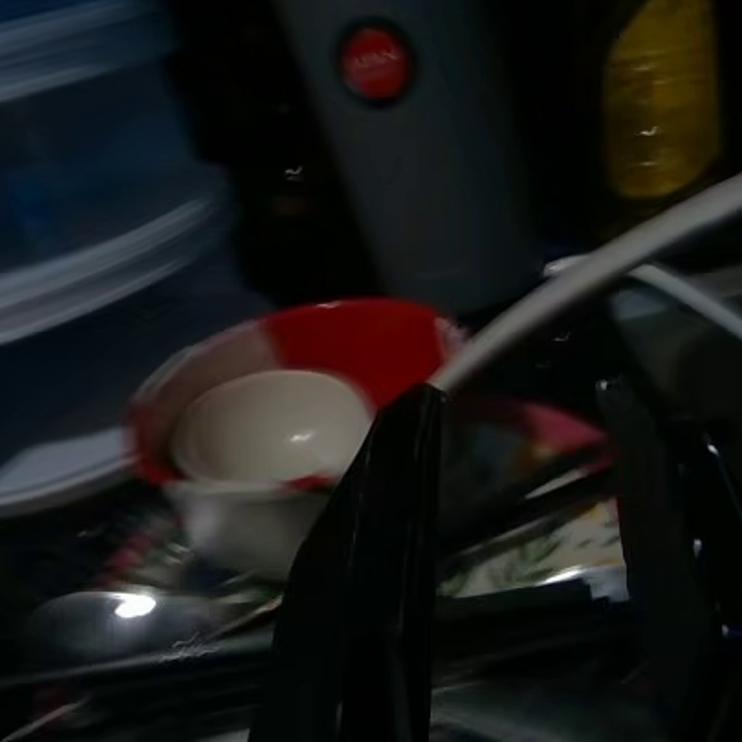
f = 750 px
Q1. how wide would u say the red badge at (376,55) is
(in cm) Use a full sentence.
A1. A grasp on the red badge at (376,55) requires a jaw opening of about 3.7 cm.

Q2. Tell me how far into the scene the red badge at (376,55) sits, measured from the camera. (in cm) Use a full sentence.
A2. The z-distance from the camera to the red badge at (376,55) is 38.3 cm.

